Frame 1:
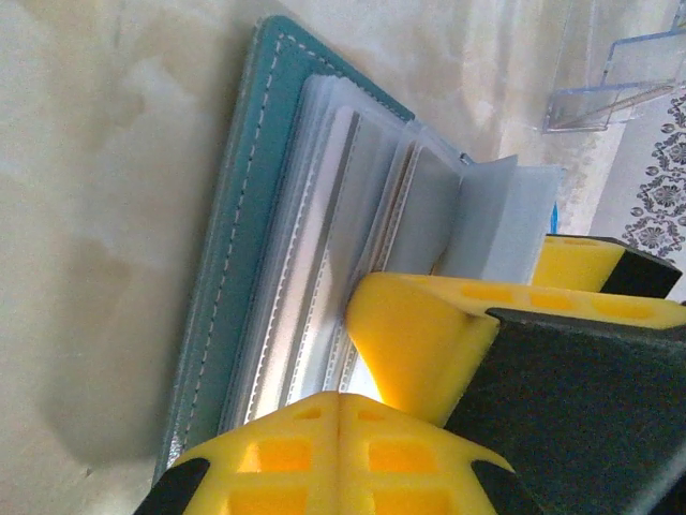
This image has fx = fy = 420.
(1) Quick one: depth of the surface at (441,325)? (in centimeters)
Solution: 7.6
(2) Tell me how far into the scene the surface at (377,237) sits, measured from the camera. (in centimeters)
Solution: 10.5
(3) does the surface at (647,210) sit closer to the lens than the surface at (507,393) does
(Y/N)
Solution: N
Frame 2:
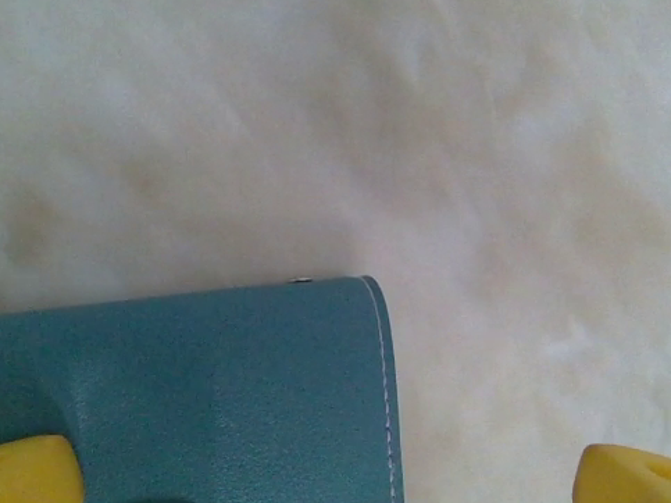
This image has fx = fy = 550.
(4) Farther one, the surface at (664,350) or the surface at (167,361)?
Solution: surface at (664,350)
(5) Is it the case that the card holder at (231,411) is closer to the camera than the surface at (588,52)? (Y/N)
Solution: Y
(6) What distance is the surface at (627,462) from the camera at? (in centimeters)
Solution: 8.2
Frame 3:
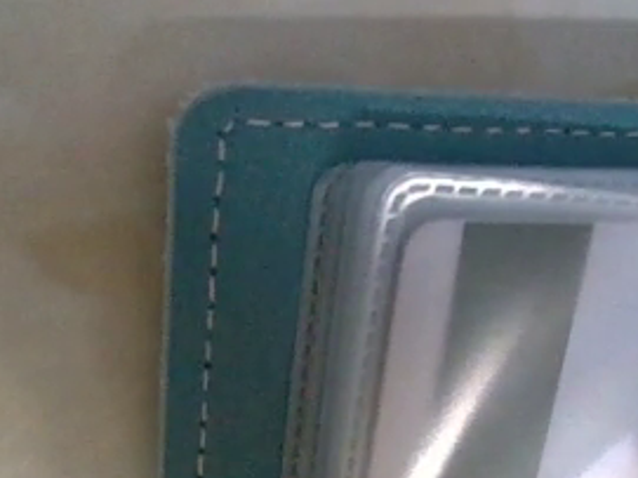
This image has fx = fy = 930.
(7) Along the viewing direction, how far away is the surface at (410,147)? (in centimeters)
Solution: 8.6
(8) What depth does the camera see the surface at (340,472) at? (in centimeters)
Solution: 8.6
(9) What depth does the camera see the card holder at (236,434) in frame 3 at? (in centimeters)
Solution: 8.6
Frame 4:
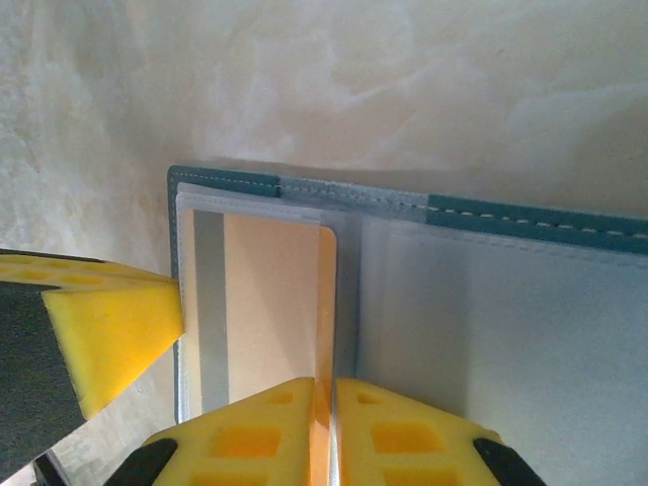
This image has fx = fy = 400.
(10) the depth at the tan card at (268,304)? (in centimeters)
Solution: 10.2
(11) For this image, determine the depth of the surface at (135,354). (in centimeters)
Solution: 11.3
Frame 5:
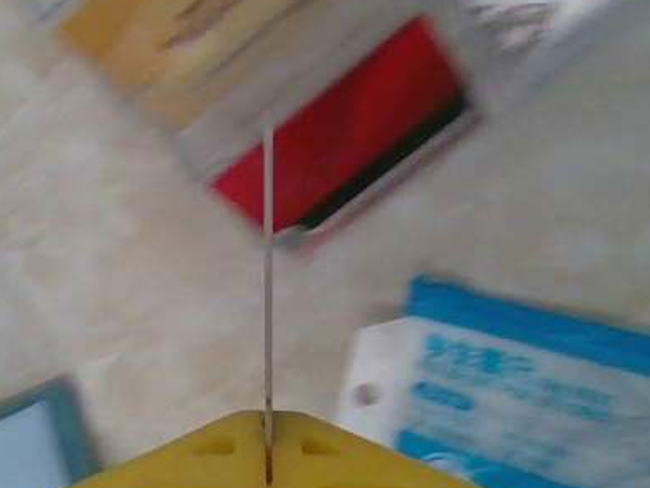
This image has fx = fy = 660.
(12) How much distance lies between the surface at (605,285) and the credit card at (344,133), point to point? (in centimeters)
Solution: 9.6
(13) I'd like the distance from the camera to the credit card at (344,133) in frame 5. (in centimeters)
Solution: 21.2
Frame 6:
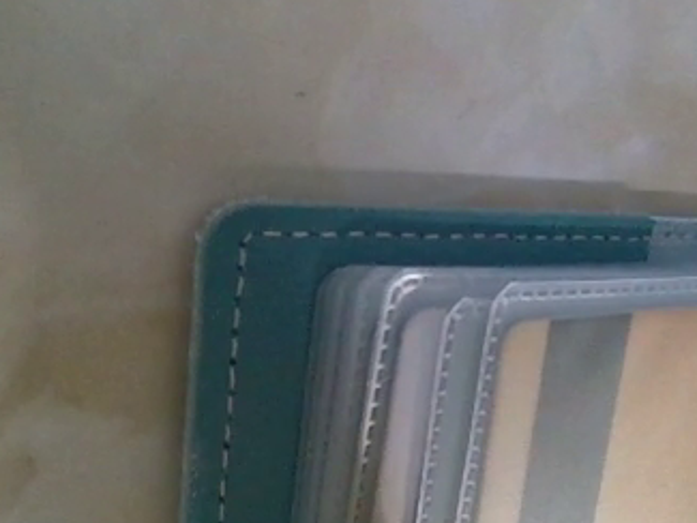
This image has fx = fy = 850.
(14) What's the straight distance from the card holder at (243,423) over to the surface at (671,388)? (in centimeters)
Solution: 5.7
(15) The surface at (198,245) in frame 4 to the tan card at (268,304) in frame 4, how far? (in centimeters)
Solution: 3.2
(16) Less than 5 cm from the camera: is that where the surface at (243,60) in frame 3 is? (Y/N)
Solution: N
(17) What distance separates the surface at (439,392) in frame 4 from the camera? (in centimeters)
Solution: 8.5
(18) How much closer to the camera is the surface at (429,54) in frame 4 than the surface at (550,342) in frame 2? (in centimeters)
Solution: 7.6
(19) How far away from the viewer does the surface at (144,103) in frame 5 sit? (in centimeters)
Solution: 20.0
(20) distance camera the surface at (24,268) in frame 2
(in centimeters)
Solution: 9.9
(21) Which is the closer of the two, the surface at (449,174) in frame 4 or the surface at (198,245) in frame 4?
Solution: surface at (449,174) in frame 4
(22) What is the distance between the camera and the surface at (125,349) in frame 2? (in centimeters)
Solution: 9.6
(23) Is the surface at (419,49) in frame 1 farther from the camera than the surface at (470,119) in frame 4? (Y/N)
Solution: Y
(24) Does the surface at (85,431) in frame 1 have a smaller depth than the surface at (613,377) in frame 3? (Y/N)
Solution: Y
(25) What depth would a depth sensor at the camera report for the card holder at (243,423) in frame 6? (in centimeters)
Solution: 8.7
